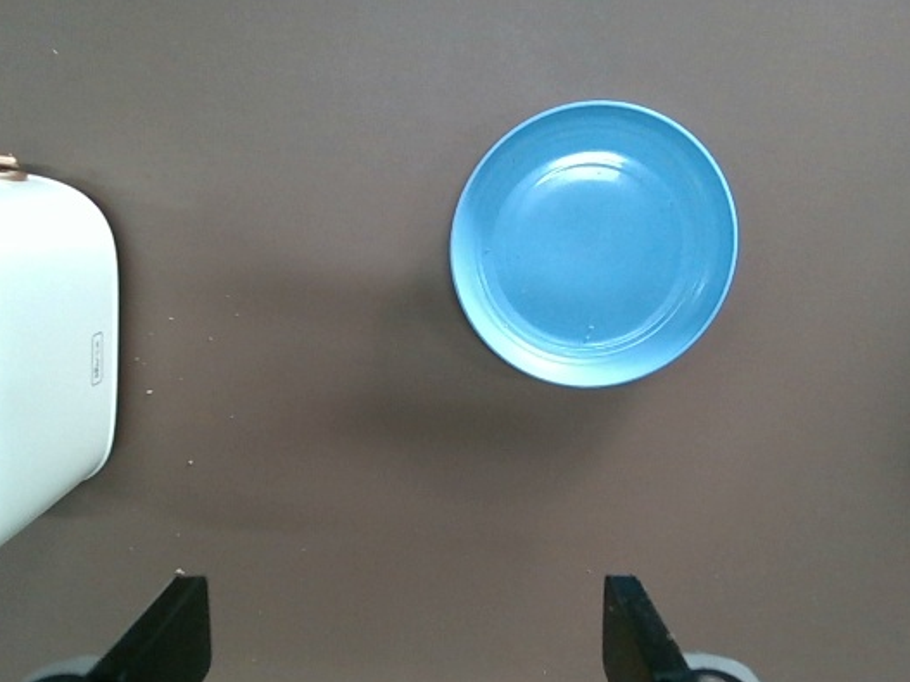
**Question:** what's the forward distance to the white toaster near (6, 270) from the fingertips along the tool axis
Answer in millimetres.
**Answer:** Approximately 206 millimetres.

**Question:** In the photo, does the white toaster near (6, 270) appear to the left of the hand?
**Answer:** Yes.

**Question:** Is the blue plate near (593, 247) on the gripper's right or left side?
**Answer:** Hmm, right.

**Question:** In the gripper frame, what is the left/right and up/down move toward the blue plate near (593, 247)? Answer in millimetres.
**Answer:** The gripper should go 111 millimetres right and 98 millimetres up.

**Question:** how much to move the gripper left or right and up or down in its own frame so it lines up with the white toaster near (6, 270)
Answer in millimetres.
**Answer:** It's 234 millimetres left and 81 millimetres up.

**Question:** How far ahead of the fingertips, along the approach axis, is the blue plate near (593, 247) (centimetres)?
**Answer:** About 32.6 centimetres, forward only.

